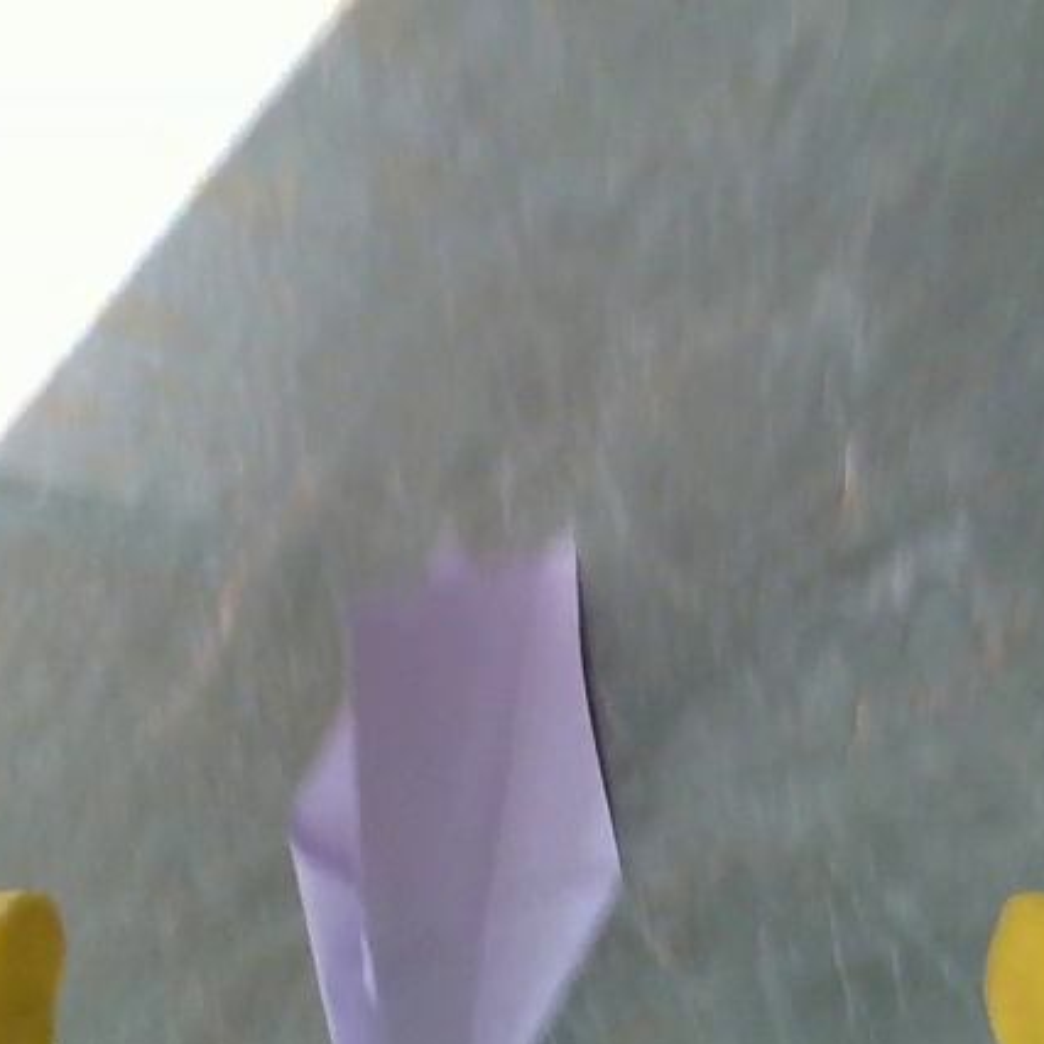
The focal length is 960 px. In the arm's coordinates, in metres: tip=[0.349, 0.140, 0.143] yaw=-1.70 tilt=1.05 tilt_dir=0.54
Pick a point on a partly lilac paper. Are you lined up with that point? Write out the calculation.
Partly lilac paper: pixel (454, 839)
Spot straight below the gripper: (1031, 906)
Gap right in the image ≈ -0.162 m
Gap up in the image ≈ 0.015 m
Image right, in the arm's axes = (cos(yaw), sin(yaw)) = (cos(-1.70), sin(-1.70)) = (-0.129, -0.992)
Image up, in the arm's axes = (-sin(yaw), cos(yaw)) = (0.992, -0.129)
Move = gap right * image right + gap up * image up = -0.162 * (-0.129, -0.992) + 0.015 * (0.992, -0.129) = (0.036, 0.159) m
New position = tip + move = (0.349, 0.140) + (0.036, 0.159) = (0.385, 0.299) m
Length of the move = sqrt(0.036^2 + 0.159^2) = 0.163 m
Lined up (within 0.02 m)? 0.163 >= 0.02, so no
